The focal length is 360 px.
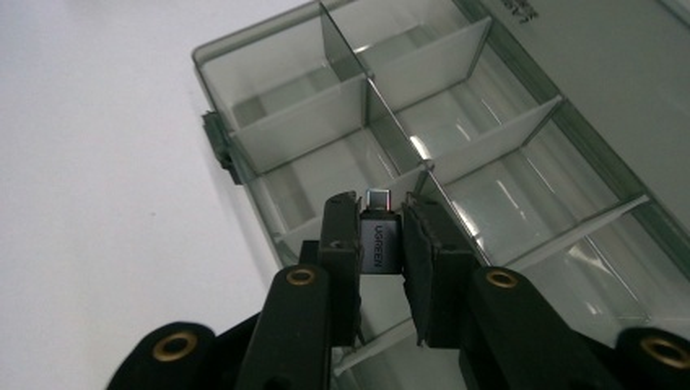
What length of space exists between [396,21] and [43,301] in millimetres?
230

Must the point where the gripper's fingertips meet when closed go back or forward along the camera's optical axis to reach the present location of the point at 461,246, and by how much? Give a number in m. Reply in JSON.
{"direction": "back", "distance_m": 0.040}

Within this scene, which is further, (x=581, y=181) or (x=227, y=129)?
(x=581, y=181)

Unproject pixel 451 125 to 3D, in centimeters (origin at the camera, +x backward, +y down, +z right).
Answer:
(-18.5, -3.6, 5.6)

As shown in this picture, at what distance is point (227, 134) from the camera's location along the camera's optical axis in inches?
5.68

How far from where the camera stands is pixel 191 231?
0.175 m

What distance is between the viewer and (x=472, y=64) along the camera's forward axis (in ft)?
0.594

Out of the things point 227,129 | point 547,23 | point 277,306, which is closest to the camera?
point 277,306

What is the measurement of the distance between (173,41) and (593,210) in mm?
251

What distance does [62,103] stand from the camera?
20.5 centimetres

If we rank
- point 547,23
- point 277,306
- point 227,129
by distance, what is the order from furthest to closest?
point 547,23, point 227,129, point 277,306

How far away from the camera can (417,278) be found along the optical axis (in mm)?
81

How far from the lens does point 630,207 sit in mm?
125

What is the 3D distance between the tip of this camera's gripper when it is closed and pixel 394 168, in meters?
0.069

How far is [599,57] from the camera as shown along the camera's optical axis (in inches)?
7.51

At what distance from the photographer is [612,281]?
0.155 m

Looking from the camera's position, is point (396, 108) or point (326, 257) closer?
point (326, 257)

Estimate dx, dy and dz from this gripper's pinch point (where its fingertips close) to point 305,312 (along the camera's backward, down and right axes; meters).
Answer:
(0.054, 0.013, -0.015)

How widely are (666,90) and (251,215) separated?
22.3 cm

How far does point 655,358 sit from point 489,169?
0.132 metres

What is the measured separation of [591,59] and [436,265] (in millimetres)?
189

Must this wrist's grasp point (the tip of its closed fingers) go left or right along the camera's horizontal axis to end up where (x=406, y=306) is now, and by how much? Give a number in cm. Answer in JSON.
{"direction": "right", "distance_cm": 1.9}

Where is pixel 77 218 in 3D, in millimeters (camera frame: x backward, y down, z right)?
(-180, 12, -137)

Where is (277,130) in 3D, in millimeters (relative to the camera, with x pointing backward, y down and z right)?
(-153, -28, -29)

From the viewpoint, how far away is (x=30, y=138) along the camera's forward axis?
0.649ft

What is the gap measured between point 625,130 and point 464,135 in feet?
0.260

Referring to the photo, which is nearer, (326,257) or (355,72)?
(326,257)
